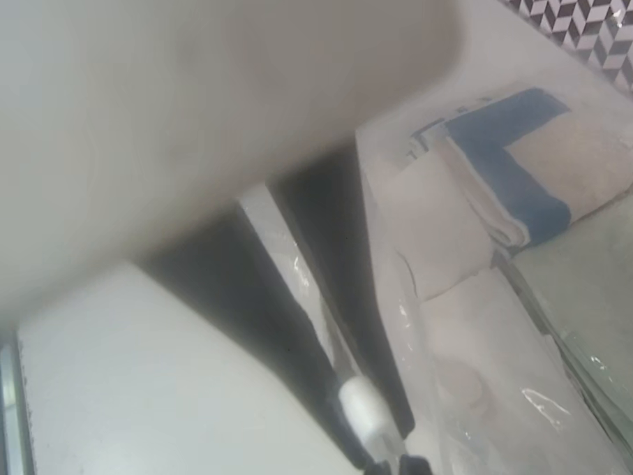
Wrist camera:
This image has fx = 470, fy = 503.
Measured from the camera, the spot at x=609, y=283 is four hundred sixteen millimetres away.
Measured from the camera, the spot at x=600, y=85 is five hundred eighty-two millimetres away.
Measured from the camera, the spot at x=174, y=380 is three hundred eighty-five millimetres away.
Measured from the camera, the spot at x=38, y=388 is three hundred eighty-six millimetres away.
